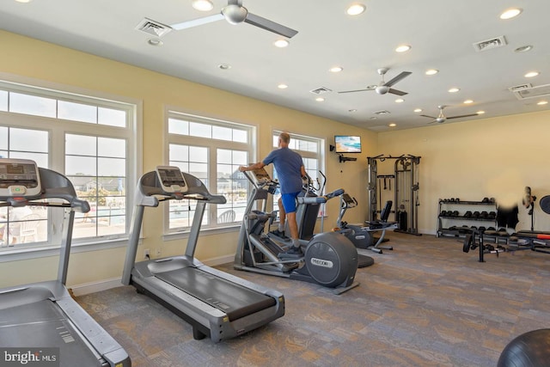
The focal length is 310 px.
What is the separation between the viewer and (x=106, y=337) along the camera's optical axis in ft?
7.00

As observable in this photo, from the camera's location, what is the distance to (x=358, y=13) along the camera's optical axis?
2.95 metres

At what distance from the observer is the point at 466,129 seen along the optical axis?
7.82 metres

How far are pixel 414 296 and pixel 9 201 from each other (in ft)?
13.3

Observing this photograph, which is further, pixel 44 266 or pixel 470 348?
pixel 44 266

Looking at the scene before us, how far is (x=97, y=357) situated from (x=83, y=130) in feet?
9.42

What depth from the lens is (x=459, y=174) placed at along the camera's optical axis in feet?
26.1

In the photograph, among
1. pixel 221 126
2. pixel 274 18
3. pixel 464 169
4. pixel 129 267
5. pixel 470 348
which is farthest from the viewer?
pixel 464 169

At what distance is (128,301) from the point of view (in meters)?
3.52

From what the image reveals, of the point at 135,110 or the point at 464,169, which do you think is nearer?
the point at 135,110

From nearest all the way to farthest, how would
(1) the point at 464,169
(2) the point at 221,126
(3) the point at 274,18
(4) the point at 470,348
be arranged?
(4) the point at 470,348 < (3) the point at 274,18 < (2) the point at 221,126 < (1) the point at 464,169

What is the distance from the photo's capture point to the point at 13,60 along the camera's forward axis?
10.8ft

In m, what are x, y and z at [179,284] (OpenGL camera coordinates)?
(-1.00, -1.06, -3.25)

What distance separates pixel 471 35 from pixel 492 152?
516 centimetres

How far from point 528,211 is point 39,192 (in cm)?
883

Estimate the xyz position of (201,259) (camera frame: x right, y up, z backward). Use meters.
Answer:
(-1.17, -1.22, -4.95)

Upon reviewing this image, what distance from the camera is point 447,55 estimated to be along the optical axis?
3885 mm

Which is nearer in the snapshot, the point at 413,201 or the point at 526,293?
the point at 526,293

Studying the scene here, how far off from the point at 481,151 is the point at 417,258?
3.83m

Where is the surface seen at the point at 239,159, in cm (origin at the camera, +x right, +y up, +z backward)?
(-65, 44, -569)

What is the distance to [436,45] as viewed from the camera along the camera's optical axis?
364cm

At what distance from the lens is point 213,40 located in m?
3.53

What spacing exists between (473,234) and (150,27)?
5.92 m
